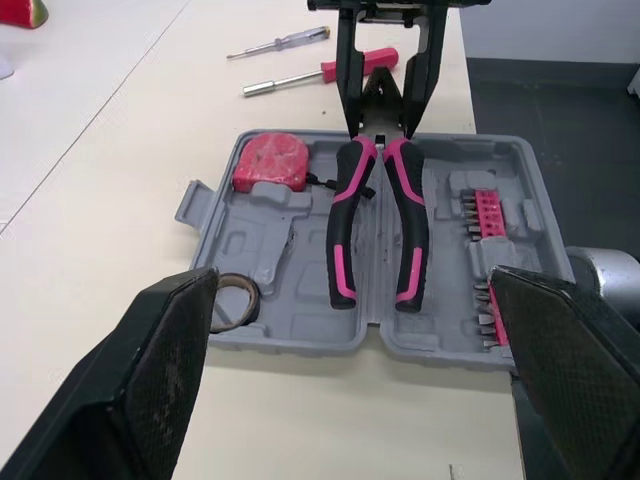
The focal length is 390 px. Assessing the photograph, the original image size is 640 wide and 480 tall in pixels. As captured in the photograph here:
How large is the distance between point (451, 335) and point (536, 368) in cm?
16.3

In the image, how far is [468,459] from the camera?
202mm

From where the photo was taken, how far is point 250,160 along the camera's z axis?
31.6 centimetres

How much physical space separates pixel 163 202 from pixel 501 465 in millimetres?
297

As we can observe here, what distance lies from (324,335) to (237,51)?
389 mm

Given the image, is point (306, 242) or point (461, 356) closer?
point (461, 356)

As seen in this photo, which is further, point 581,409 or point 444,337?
point 444,337

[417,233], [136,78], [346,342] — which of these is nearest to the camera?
[417,233]

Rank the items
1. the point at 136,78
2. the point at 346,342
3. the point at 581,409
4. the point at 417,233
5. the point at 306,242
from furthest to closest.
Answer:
the point at 136,78
the point at 306,242
the point at 346,342
the point at 417,233
the point at 581,409

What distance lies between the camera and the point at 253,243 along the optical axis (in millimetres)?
282

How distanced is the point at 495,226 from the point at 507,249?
0.02m

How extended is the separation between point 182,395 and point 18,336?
257 mm

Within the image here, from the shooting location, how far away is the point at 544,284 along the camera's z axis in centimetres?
8.0

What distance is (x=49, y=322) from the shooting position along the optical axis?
0.26 m

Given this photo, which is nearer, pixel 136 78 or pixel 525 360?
pixel 525 360

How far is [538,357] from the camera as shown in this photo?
0.262 ft

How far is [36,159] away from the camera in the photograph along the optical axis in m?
0.37

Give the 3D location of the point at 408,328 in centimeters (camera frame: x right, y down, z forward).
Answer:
(5.3, 5.3, 24.0)

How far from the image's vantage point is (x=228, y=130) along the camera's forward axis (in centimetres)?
37.8

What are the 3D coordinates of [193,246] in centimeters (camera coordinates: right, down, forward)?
(-9.7, 0.3, 29.2)

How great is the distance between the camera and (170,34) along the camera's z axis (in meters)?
0.52

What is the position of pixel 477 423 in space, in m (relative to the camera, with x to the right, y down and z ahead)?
(0.085, 0.099, 0.212)

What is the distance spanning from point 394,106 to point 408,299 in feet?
0.46
